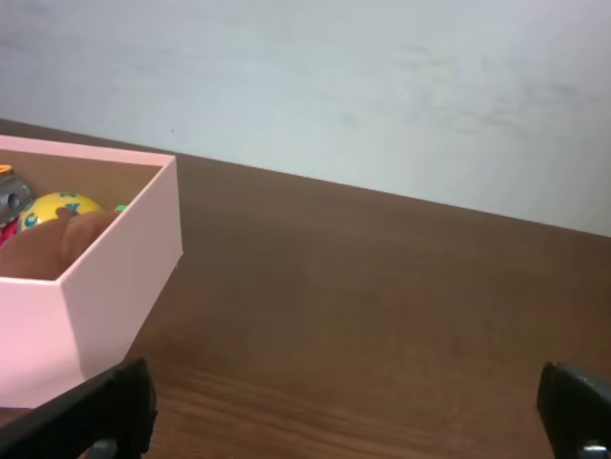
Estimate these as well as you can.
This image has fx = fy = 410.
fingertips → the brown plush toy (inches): 10.8
